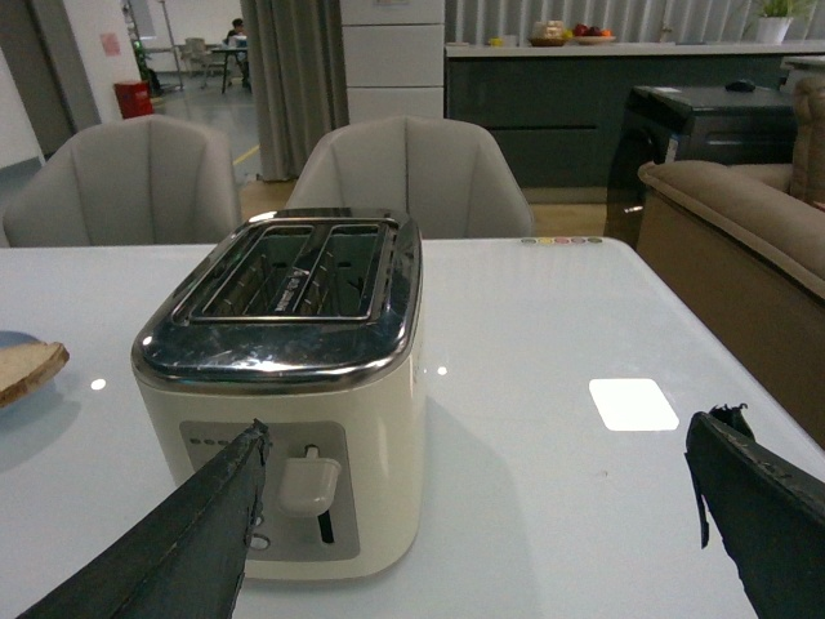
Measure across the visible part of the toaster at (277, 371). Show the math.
True span ≈ 27.3 cm
Edges: (274, 212), (283, 580)
Span in the image = √((283 − 274)² + (580 − 212)²) = 368 px
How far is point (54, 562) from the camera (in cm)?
36.9
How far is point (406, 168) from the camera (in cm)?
102.8
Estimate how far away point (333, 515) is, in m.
0.280
